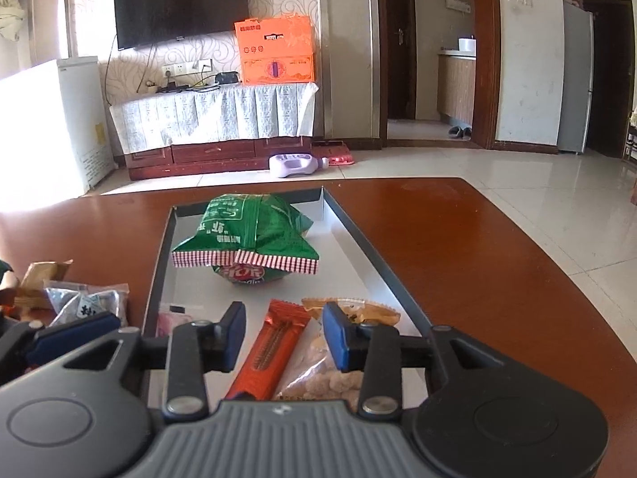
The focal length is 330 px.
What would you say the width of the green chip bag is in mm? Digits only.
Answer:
92
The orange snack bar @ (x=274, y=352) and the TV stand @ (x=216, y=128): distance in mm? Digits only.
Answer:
1923
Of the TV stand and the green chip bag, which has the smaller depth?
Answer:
green chip bag
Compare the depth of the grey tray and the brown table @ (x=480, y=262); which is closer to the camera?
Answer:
grey tray
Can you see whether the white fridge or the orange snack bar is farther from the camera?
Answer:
white fridge
